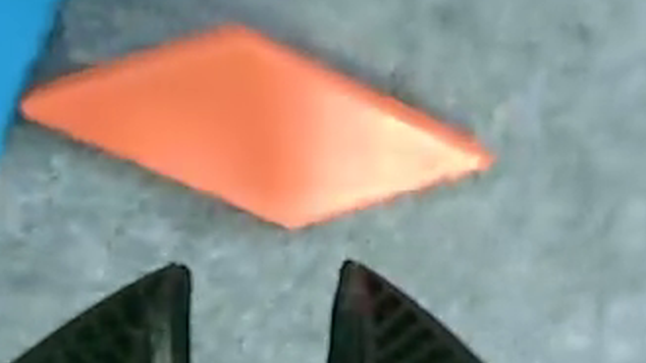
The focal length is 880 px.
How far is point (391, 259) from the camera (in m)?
0.15
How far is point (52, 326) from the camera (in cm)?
15.4
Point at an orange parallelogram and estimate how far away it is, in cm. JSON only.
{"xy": [222, 108], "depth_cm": 13.5}
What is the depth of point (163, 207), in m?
0.15
